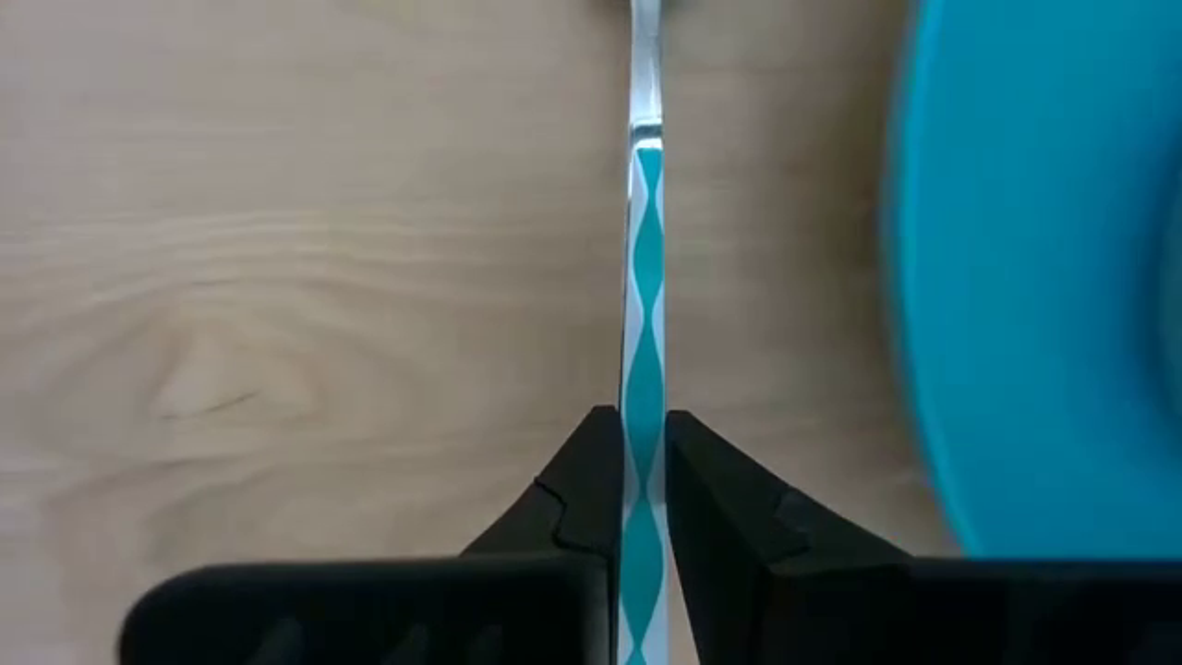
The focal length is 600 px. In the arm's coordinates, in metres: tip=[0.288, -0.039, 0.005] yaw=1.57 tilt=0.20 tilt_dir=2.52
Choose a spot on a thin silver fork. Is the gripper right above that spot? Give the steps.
Thin silver fork: pixel (645, 278)
Going straight down, the gripper lands at: (639, 422)
Offset right in the image ≈ 0.000 m
Offset up in the image ≈ 0.029 m
Image right, in the arm's axes = (cos(yaw), sin(yaw)) = (cos(1.57), sin(1.57)) = (0.001, 1.000)
Image up, in the arm's axes = (-sin(yaw), cos(yaw)) = (-1.000, 0.001)
Move = offset right · image right + offset up · image up = 0.000 · (0.001, 1.000) + 0.029 · (-1.000, 0.001) = (-0.029, 0.000) m
Target = tip + move = (0.288, -0.039) + (-0.029, 0.000) = (0.259, -0.039) m
Length of the move = √((-0.029)² + 0.000²) = 0.029 m
Lined up (within 0.02 m)? 0.029 ≥ 0.02, so no
